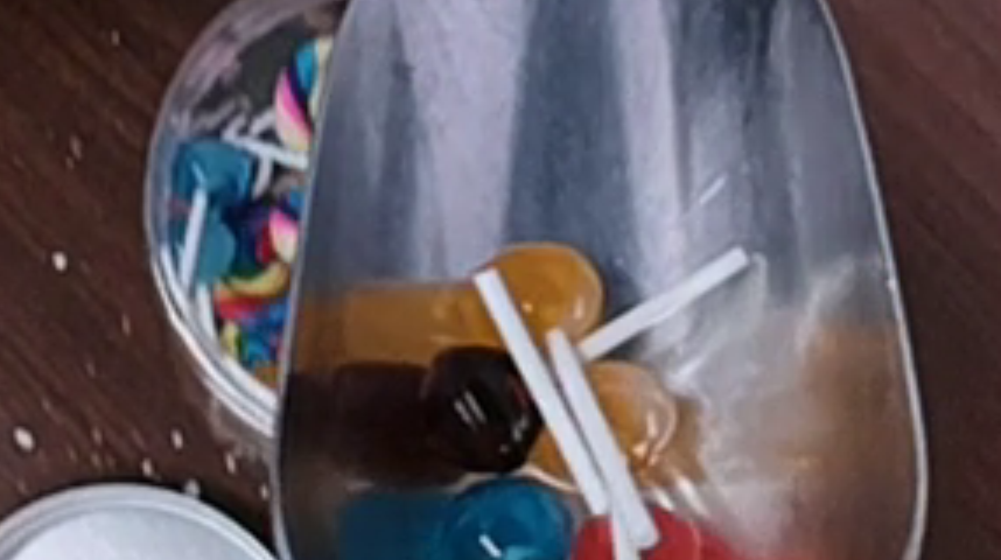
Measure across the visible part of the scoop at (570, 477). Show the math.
Real size ≈ 5.9 cm
Edges: (278, 477), (925, 477)
Size in pixels = 925 - 278 = 647 px
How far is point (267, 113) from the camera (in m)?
0.20
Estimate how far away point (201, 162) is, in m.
0.19
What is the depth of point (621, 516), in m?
0.11
